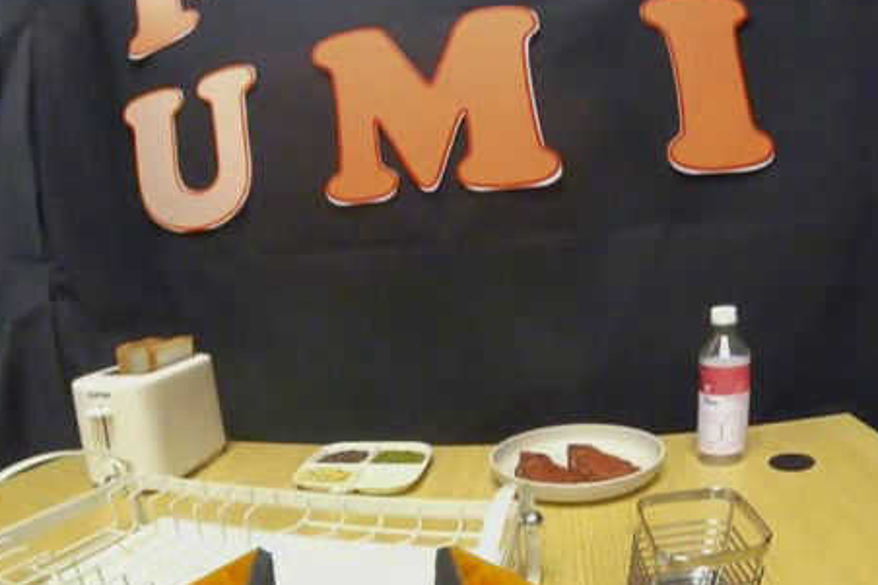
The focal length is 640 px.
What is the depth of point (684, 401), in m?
0.754
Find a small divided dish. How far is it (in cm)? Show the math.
Location: (364, 465)
Opposite edges: (298, 468), (426, 468)
Size in pixels = 426 − 298 = 128 px
Real size ≈ 15.1 cm
Depth = focal length × real size / size in pixels = 640 × 15.1 / 128 = 75.5 cm
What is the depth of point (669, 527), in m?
0.351
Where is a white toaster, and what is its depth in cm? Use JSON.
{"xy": [148, 411], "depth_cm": 69.6}
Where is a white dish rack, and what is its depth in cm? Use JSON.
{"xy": [96, 552], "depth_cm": 50.6}
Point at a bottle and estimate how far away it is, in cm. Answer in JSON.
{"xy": [723, 383], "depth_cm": 56.2}
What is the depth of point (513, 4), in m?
0.800
